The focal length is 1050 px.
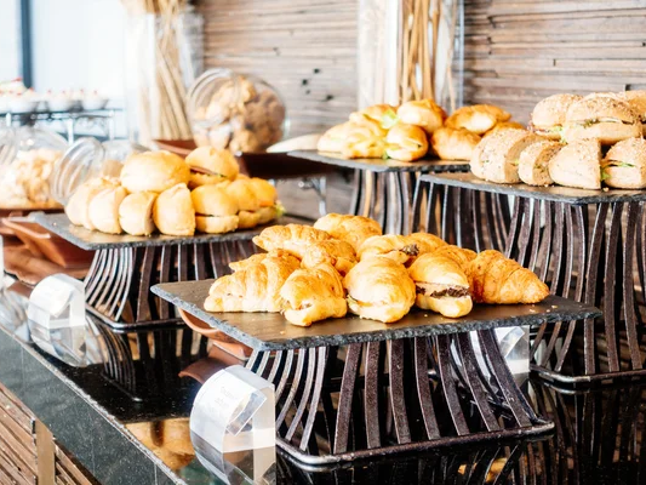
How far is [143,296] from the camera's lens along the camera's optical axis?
2497mm

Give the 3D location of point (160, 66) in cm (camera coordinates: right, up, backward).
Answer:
(-81, 88, -523)

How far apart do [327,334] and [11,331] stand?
3.64ft

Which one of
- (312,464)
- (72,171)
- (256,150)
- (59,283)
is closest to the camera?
(312,464)

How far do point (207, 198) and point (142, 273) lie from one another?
240 millimetres

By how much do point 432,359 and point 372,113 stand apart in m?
1.62

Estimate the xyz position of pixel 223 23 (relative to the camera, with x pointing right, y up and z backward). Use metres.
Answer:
(-0.58, 1.27, -6.08)

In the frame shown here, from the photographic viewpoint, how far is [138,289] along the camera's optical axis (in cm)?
258

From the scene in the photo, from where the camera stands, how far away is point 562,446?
5.41 ft

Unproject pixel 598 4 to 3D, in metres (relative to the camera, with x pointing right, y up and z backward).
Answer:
(0.91, 0.79, -3.45)

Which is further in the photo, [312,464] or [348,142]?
[348,142]

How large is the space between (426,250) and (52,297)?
92 cm

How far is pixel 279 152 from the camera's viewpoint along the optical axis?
4219 millimetres

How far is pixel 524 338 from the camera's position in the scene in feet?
6.26

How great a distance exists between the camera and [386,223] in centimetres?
354

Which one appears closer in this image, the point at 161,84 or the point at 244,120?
the point at 244,120

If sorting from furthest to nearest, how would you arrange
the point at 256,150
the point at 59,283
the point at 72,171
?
the point at 256,150
the point at 72,171
the point at 59,283

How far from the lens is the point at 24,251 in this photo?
306cm

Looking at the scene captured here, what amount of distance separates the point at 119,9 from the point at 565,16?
5226 mm

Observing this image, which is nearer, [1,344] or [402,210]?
[1,344]

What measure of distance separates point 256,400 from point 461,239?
6.07 feet

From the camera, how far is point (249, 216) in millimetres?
2551

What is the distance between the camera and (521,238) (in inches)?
92.8
